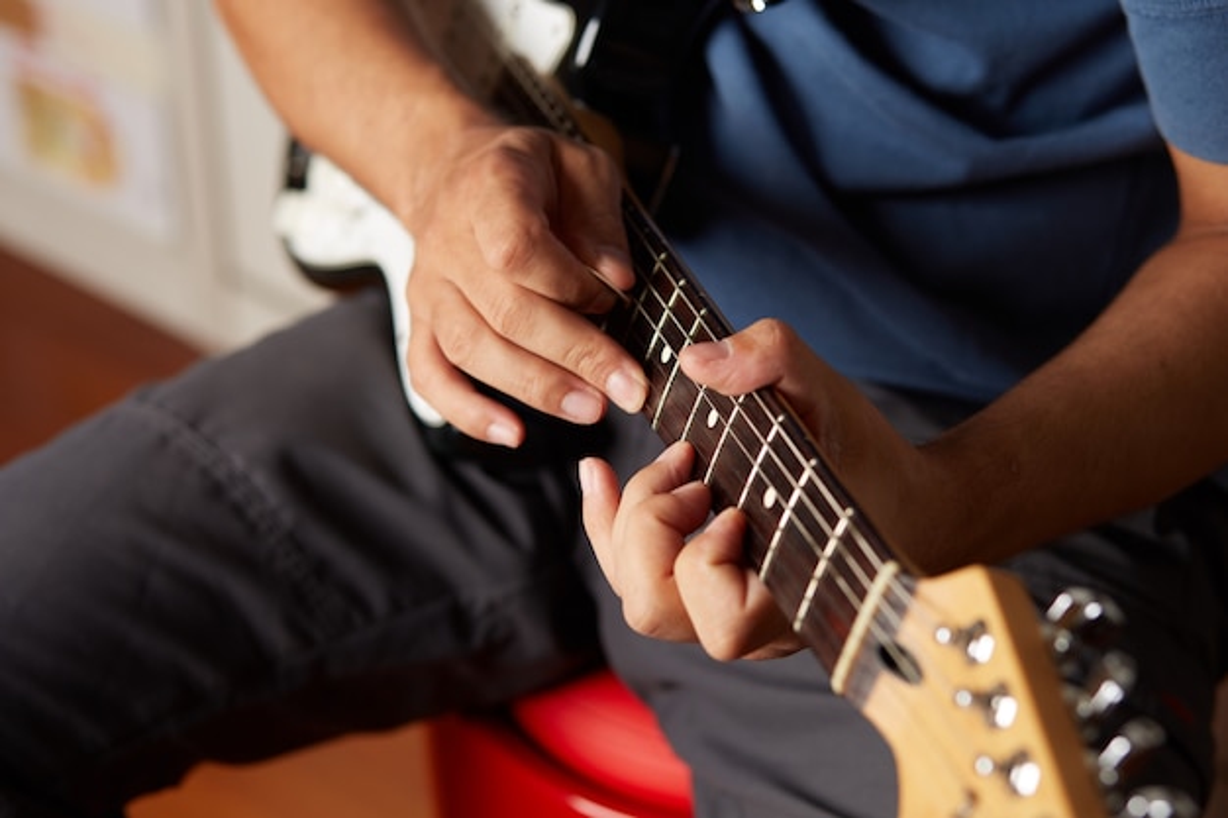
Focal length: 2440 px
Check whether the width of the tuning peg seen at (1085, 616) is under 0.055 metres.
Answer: yes
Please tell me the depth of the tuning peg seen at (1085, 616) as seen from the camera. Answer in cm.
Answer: 80.3 centimetres
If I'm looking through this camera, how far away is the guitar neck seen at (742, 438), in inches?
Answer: 36.3 inches
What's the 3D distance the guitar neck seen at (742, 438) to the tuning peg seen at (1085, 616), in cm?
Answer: 16.9 centimetres
